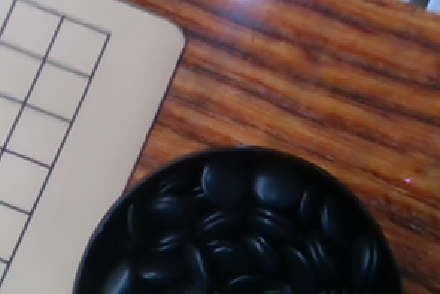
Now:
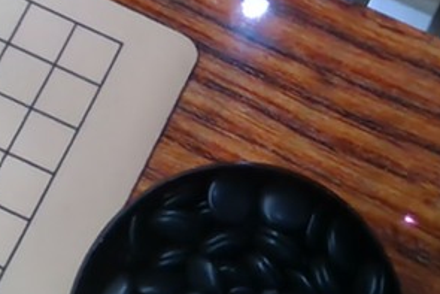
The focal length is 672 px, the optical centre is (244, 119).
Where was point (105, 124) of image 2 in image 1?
[98, 115]
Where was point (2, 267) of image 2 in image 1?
[7, 262]
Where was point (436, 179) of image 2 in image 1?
[425, 148]
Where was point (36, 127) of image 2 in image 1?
[30, 123]
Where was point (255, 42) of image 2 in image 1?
[241, 25]
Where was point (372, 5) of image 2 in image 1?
out of view
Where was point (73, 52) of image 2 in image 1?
[62, 46]
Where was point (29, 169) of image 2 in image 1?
[26, 164]
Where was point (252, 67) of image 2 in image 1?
[240, 50]
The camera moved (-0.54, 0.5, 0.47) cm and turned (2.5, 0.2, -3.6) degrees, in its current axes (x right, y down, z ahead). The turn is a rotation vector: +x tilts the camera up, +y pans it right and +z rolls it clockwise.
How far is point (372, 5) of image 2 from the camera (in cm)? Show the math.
Match in image 1: out of view, so can't triangulate
Depth: about 33.0 cm
